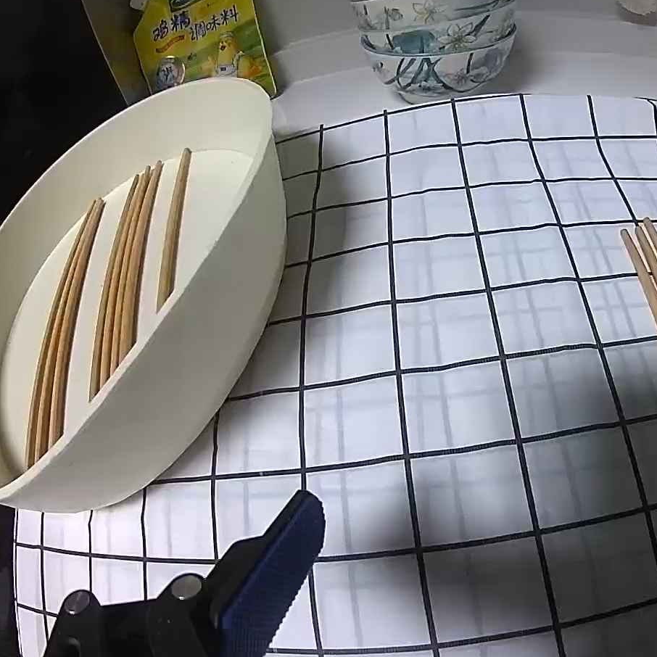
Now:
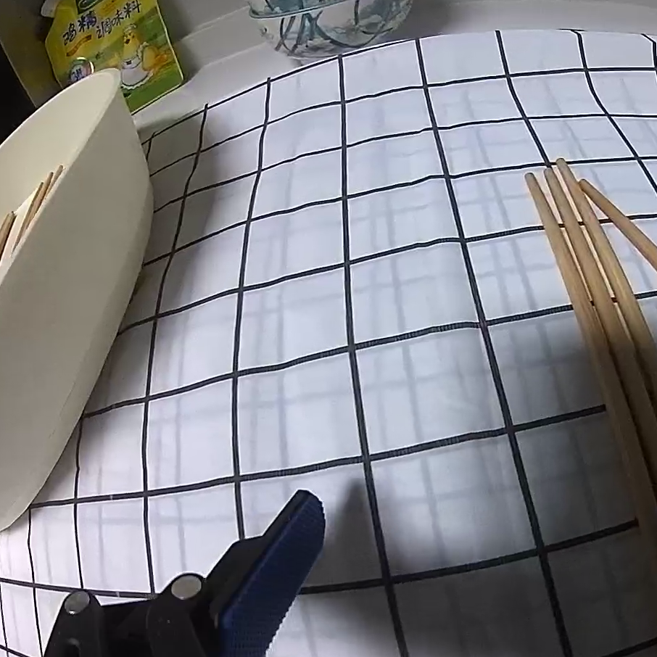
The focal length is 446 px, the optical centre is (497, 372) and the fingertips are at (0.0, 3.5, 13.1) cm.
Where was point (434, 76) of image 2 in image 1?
[537, 131]
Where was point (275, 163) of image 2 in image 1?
[404, 193]
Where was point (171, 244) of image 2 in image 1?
[307, 253]
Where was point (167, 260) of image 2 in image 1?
[306, 267]
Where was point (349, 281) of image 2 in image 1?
[492, 304]
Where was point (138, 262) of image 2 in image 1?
[282, 264]
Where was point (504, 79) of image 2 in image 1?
[594, 140]
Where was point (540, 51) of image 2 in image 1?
[622, 117]
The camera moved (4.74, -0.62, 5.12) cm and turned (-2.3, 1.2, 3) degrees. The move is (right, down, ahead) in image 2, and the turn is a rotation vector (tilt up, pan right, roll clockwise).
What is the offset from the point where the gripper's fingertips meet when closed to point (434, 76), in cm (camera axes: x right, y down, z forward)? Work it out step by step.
In image 1: (537, 131)
Lens distortion: too large to triangulate
Depth by eye: about 20.9 cm
Right of the camera: about -3.5 cm
Down from the camera: about -16.7 cm
From the fingertips = (right, down, depth) - fingertips = (-3.5, -16.7, 20.9) - (0.0, 3.5, 13.1) = (-3.5, -20.2, 7.8) cm
Is that point where the fingertips would close? no
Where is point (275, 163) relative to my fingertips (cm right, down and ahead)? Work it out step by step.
In image 1: (404, 193)
Lens distortion: too large to triangulate
Depth by eye: about 19.0 cm
Right of the camera: about -11.4 cm
Down from the camera: about -10.7 cm
From the fingertips = (right, down, depth) - fingertips = (-11.4, -10.7, 19.0) - (0.0, 3.5, 13.1) = (-11.4, -14.2, 5.9) cm
Is that point where the fingertips would close? no
